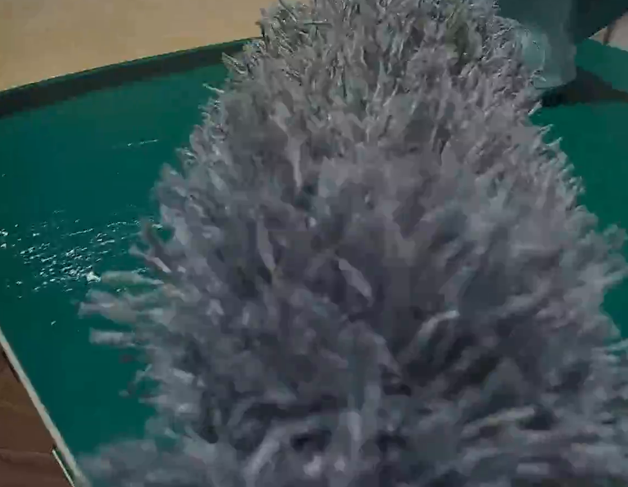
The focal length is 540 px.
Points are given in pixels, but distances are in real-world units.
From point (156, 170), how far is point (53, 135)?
0.081m

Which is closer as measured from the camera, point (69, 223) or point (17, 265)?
point (17, 265)

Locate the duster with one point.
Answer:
(385, 296)

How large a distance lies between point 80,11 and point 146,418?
0.660m

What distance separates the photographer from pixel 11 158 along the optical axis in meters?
0.280

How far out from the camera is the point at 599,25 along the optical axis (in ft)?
1.200

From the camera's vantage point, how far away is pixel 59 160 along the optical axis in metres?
0.279

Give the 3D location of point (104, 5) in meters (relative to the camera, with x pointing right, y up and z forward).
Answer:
(-0.266, 0.304, 0.689)

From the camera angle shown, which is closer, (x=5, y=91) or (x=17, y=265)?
(x=17, y=265)

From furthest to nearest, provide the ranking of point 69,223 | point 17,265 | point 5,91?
1. point 5,91
2. point 69,223
3. point 17,265

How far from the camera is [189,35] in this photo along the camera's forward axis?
22.27 inches

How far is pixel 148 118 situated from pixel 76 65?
214 mm

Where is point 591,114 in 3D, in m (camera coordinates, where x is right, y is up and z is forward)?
(0.192, 0.093, 0.361)

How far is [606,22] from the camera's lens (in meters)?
0.363

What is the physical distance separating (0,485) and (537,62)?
1.103 meters

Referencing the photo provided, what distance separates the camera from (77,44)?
1.780 feet

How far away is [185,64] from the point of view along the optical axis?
16.08 inches

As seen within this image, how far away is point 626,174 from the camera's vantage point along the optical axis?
11.33 inches
